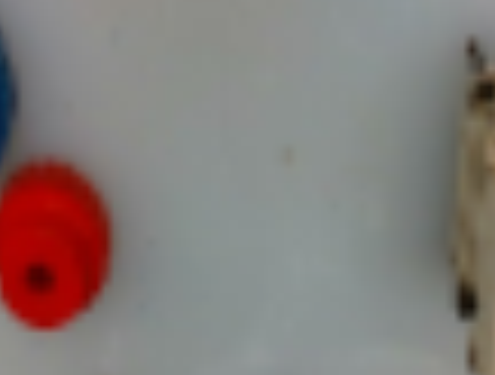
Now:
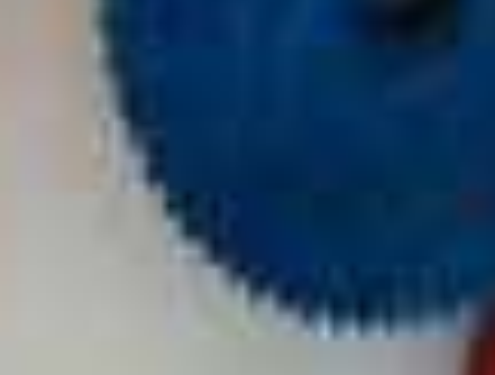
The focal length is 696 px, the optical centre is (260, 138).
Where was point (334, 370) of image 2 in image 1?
out of view
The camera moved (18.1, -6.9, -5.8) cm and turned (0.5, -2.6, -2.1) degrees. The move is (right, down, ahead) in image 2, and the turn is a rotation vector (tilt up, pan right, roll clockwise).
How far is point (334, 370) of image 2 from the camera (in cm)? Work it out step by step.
Match in image 1: out of view, so can't triangulate
Depth by eye ≈ 30.8 cm
